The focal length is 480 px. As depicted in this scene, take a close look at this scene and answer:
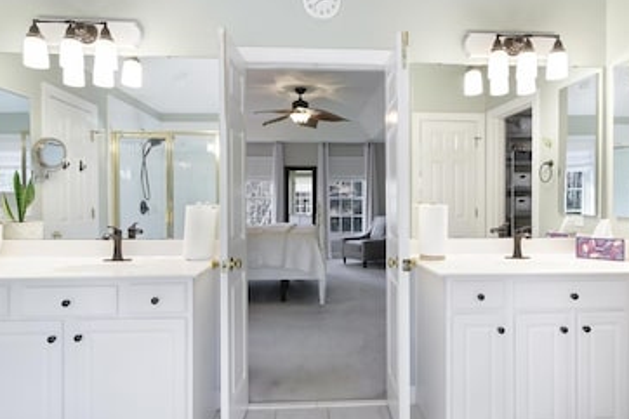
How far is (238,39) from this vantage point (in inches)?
111

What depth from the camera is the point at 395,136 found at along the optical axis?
2548 mm

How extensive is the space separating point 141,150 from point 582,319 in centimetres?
257

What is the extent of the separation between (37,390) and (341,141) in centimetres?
775

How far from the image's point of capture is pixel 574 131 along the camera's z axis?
9.59ft

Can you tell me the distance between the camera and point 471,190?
9.67 feet

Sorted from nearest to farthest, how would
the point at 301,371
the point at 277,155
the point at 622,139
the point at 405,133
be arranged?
1. the point at 405,133
2. the point at 622,139
3. the point at 301,371
4. the point at 277,155

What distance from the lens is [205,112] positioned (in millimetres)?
2899

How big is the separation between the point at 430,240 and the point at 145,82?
1.90 meters

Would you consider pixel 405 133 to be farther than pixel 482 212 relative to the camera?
No

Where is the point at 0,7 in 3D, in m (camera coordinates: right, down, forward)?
(-1.76, -1.14, 2.79)

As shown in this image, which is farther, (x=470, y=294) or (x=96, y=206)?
(x=96, y=206)

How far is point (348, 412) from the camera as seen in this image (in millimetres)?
2819

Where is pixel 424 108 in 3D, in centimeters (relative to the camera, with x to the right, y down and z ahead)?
(68, -62, 294)

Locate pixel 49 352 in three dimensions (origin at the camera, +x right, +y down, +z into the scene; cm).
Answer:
(-118, 64, 222)

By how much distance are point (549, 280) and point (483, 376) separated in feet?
1.82

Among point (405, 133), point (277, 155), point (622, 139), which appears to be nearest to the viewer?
point (405, 133)

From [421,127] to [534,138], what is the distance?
714 mm

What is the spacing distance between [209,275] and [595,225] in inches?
90.4

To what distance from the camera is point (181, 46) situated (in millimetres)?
2832

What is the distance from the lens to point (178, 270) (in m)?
2.34

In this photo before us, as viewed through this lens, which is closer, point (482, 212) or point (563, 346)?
point (563, 346)

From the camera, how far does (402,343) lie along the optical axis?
2340 mm
